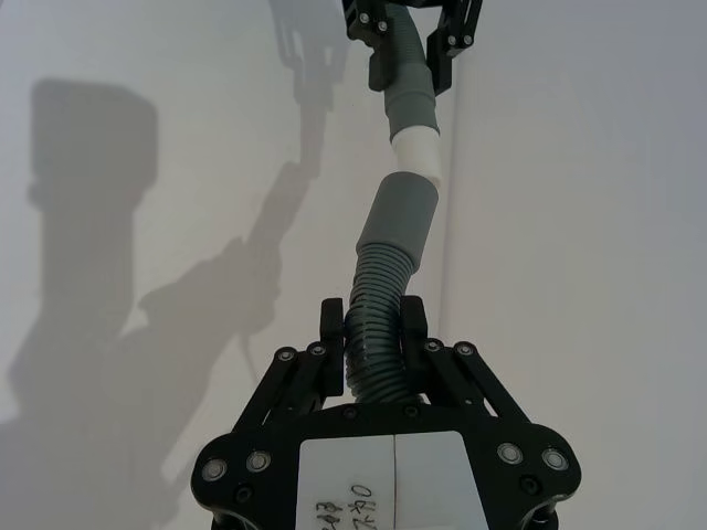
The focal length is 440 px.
point [626, 22] vs point [683, 384] nearer: Point [683, 384].
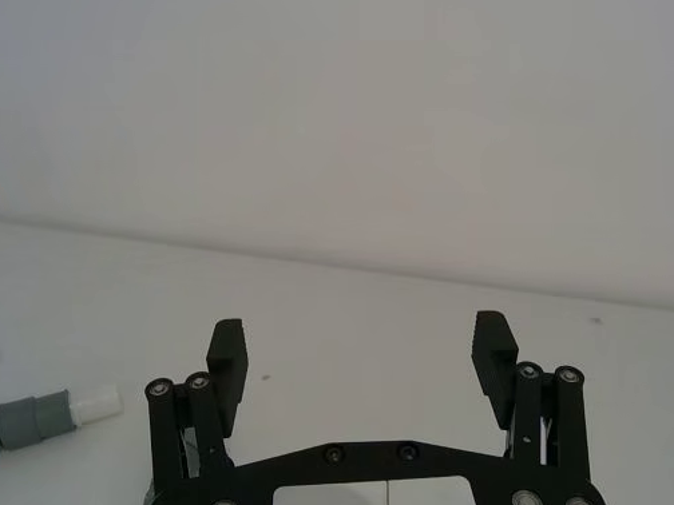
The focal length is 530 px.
point [108, 106] vs point [345, 338] nearer: Point [345, 338].
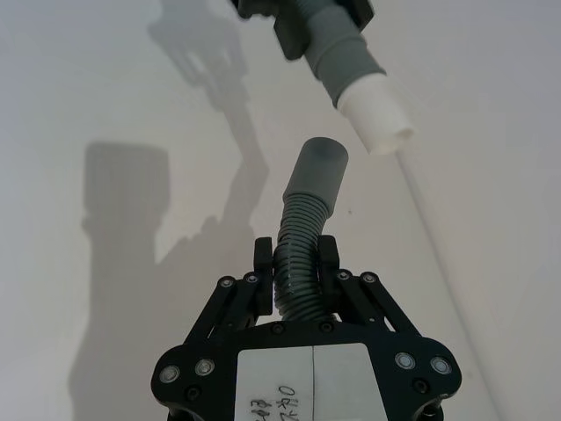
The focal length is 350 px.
point [223, 308] vs point [125, 250] nearer: Point [223, 308].
